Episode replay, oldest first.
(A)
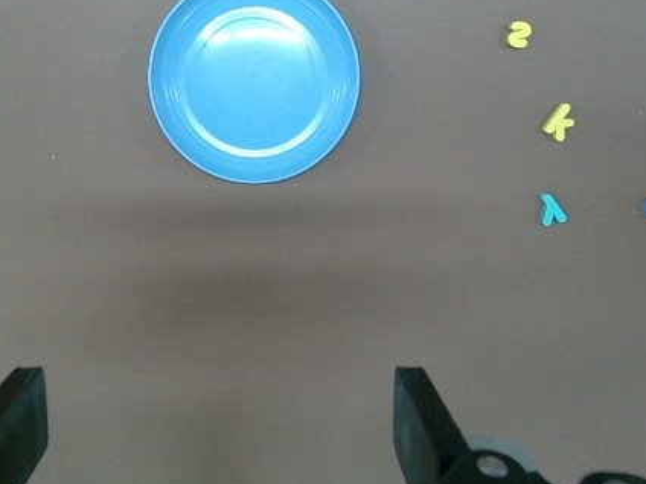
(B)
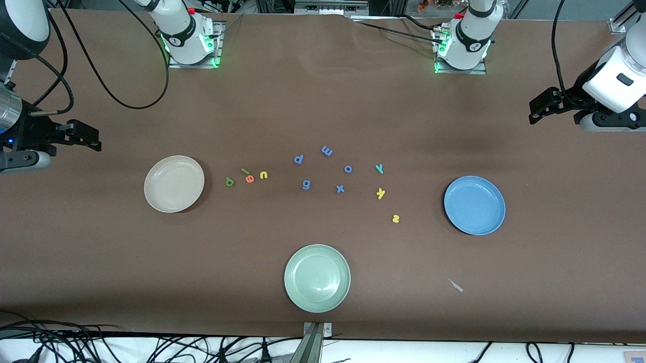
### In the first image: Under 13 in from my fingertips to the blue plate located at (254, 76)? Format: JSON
{"estimate": false}

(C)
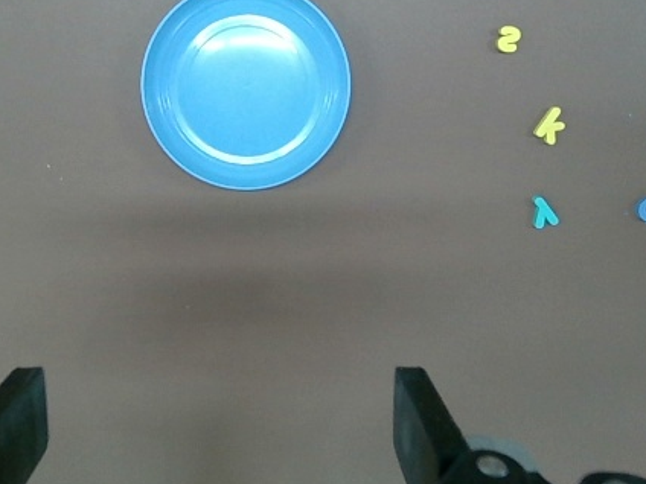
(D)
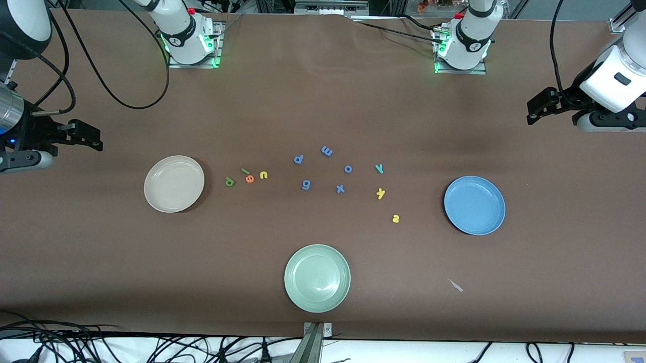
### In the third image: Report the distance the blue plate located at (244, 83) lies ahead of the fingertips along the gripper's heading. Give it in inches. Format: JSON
{"estimate_in": 16.4}

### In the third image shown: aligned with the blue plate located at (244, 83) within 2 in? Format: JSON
{"estimate": false}

